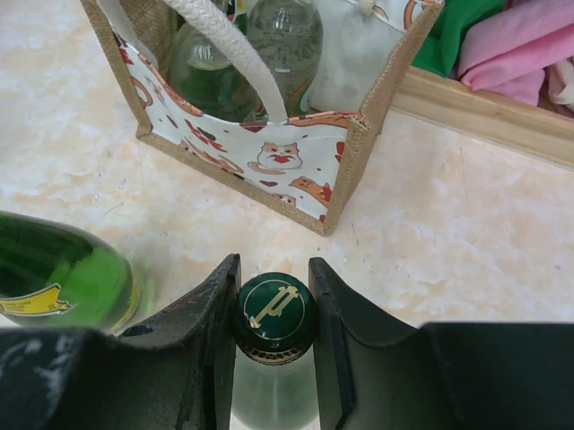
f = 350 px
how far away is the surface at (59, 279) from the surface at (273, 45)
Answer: 21.4 centimetres
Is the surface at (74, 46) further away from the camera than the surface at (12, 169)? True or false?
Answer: True
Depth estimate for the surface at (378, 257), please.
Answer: 32.6 centimetres
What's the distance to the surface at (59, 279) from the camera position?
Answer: 18.4 centimetres
